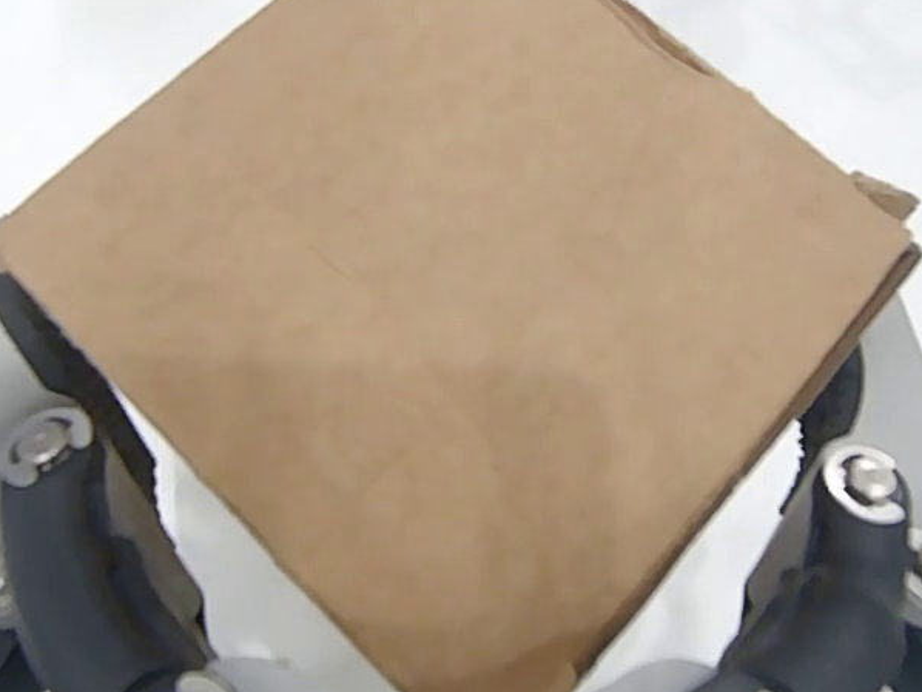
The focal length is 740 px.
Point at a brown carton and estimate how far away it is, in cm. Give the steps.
Pixel: (457, 276)
Edges: (251, 19), (713, 507)
Size in pixels = √((713 − 251)² + (507 − 19)²) = 672 px
True size ≈ 8.2 cm
Depth = focal length × true size / size in pixels = 740 × 8.2 / 672 = 9.0 cm
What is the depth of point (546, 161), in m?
0.090
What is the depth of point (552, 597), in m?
0.076
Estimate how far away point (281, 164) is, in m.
0.088
